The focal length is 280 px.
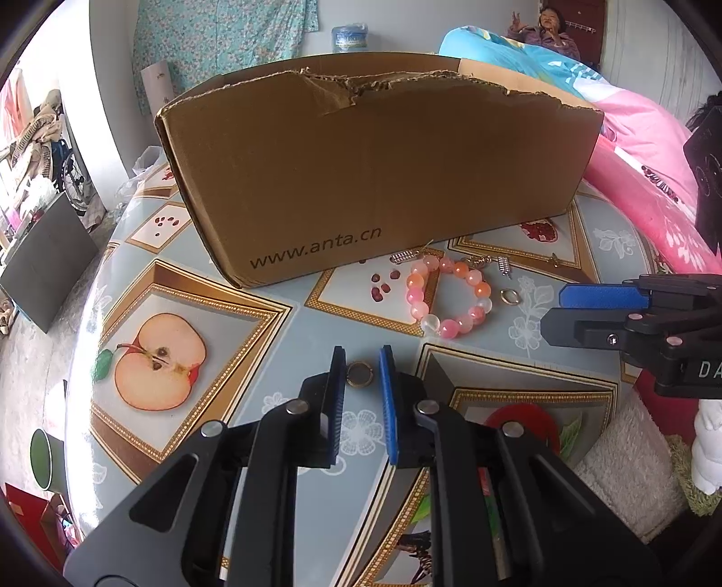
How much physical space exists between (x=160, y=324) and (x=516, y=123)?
0.251 meters

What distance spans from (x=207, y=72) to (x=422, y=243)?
2.170m

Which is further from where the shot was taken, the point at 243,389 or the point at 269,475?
the point at 243,389

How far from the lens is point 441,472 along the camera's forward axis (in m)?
0.054

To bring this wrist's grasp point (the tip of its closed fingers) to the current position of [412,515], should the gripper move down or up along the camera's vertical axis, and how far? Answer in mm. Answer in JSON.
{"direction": "down", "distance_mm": 60}

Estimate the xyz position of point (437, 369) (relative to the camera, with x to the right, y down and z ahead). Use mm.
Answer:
(36, 40, 129)

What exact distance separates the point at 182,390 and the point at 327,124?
0.486 ft

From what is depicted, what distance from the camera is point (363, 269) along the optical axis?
0.171 m

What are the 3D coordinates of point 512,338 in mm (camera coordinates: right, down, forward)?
(84, 29, 137)

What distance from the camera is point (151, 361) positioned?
0.411 ft

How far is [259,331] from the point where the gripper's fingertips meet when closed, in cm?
5.9

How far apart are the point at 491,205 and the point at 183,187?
0.186 m

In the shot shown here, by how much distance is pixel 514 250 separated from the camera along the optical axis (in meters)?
0.183

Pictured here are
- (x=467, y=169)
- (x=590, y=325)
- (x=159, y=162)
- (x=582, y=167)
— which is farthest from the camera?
(x=159, y=162)

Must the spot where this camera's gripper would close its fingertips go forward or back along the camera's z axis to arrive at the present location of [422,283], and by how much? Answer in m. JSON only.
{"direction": "forward", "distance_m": 0.025}

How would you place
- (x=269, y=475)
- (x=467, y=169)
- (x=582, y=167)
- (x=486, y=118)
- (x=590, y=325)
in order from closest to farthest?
(x=269, y=475) → (x=590, y=325) → (x=486, y=118) → (x=467, y=169) → (x=582, y=167)

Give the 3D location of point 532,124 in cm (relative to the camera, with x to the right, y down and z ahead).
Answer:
(10.5, -10.0, 12.5)

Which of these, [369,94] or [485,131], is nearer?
[369,94]

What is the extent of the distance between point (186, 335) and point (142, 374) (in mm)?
39

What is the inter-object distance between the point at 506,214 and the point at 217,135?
0.194m

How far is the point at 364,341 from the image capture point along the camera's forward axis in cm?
14.0

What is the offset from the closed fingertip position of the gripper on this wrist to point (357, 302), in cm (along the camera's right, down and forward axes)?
(-0.3, -2.6, 2.5)

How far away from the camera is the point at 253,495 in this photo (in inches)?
1.68

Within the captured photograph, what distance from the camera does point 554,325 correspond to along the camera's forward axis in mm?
110

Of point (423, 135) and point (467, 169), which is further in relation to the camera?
point (467, 169)

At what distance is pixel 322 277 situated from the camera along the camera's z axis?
16.8cm

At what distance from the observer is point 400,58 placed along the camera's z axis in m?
0.247
